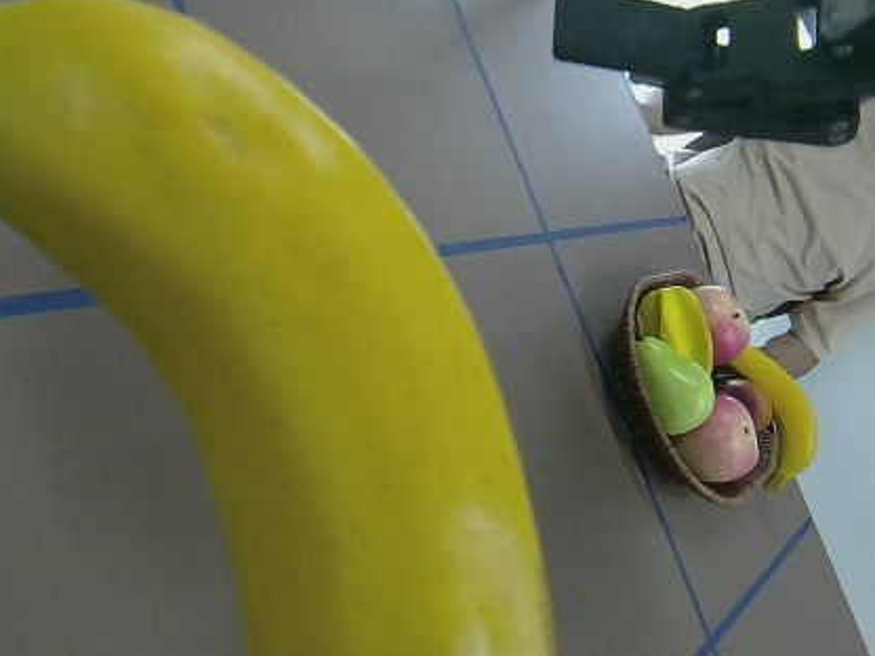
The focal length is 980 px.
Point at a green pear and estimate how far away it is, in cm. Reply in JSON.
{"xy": [678, 383], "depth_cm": 87.7}
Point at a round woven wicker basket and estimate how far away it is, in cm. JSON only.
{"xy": [632, 394], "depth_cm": 89.5}
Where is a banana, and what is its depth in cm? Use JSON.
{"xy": [192, 188], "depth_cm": 11.7}
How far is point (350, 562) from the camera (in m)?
0.119
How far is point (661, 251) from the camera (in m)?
1.139
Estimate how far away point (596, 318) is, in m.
0.948
